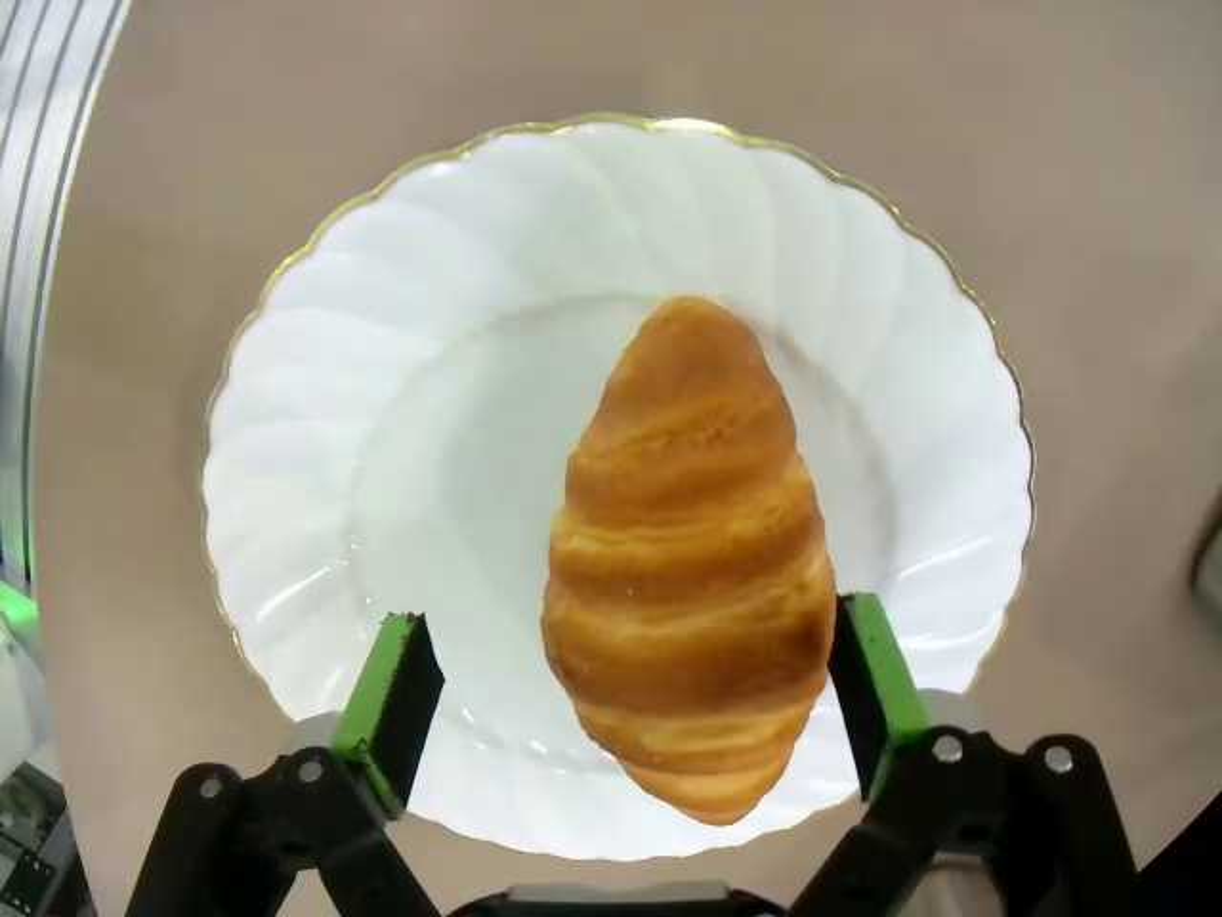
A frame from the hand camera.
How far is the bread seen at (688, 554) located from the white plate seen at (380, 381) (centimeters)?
Around 8.1cm
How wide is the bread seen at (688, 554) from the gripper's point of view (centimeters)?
Around 6.3cm
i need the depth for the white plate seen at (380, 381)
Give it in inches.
Around 6.1in
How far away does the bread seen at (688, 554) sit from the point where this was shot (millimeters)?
Around 136mm
